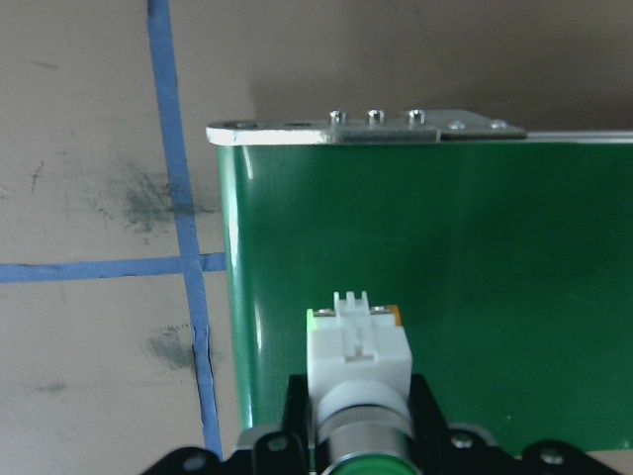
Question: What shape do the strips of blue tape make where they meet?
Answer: The strips of blue tape form a cross.

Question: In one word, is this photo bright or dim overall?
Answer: Dim

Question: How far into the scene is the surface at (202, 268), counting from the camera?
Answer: 24.9 centimeters.

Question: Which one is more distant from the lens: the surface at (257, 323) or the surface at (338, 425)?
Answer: The surface at (257, 323).

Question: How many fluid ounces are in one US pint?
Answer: 16 fluid ounces

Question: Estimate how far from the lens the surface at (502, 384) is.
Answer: 20.2 centimeters.

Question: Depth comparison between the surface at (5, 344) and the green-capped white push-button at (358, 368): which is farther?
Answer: The surface at (5, 344).

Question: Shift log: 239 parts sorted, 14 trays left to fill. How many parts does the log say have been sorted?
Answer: 239 parts

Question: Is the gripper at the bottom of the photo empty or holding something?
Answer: Holding something

